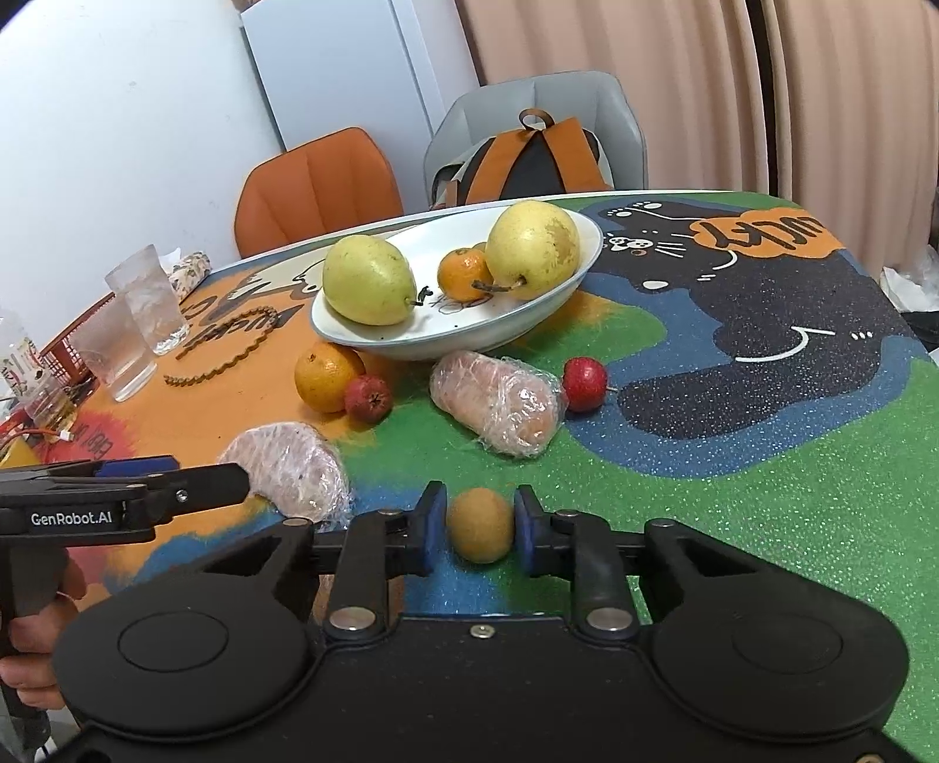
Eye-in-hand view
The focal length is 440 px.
Suppose a depth sensor read the small red fruit at (368, 398) as exactly as far away as the small brown fruit at (479, 533), and the reading for the small brown fruit at (479, 533) was accurate. Was the reading for the small red fruit at (368, 398) too high or too low?
=> too low
Suppose the bigger orange at (326, 375) moved straight down the image without any sideways drift. Would it end up in the left half of the frame?
=> yes
Leaving out the nearer of the small red fruit at (368, 398) and the small brown fruit at (479, 533) to the camera, is the small red fruit at (368, 398) the one left?
=> yes
With image rows numbered from the top starting at zero, is the row number of the small brown fruit at (479, 533) smaller than that of the small red fruit at (368, 398)?
=> no
Using top-left origin pixel coordinates, which of the small brown fruit at (479, 533) or the small red fruit at (368, 398) has the maximum vertical coordinate?
=> the small brown fruit
